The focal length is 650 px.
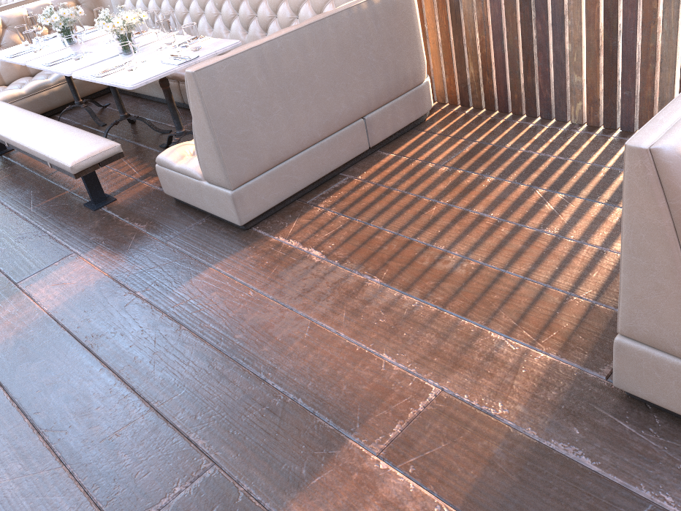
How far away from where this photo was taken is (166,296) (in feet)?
9.63

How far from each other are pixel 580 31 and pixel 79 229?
9.65ft

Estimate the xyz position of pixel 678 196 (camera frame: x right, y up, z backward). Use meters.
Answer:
(0.79, 0.14, -1.50)

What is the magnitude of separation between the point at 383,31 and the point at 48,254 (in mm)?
2184

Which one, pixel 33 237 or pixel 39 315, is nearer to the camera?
pixel 39 315

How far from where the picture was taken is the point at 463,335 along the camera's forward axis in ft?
7.68

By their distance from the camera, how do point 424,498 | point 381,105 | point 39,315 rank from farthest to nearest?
1. point 381,105
2. point 39,315
3. point 424,498

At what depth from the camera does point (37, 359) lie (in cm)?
273

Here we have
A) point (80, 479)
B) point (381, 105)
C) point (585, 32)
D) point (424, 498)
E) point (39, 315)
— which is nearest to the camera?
point (424, 498)

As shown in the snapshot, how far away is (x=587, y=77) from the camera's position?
3378 mm

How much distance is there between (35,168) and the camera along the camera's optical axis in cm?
467

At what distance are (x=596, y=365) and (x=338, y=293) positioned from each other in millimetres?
1044

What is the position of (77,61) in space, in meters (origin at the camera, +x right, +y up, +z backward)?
(-1.76, 1.30, -4.28)

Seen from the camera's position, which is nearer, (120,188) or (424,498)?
(424,498)

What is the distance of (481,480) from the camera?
6.05 ft

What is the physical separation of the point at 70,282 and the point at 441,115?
237cm

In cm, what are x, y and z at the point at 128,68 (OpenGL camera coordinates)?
(-125, 110, -376)

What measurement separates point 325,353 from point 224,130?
1216mm

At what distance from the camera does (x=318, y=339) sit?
2.48m

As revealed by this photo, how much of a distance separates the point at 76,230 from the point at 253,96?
138 cm

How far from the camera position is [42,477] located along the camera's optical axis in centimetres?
219

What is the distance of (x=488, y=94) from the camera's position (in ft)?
12.8
